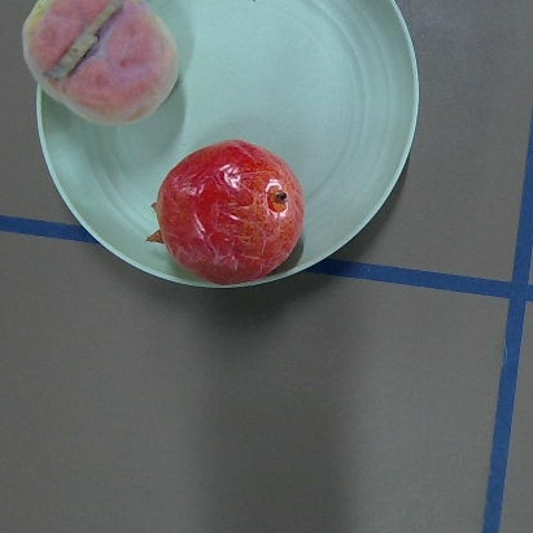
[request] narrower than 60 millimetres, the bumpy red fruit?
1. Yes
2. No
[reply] 2. No
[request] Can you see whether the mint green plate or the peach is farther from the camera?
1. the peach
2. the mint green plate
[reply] 2. the mint green plate
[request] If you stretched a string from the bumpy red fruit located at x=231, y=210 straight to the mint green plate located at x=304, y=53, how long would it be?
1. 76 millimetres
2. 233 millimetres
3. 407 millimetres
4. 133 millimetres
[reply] 4. 133 millimetres
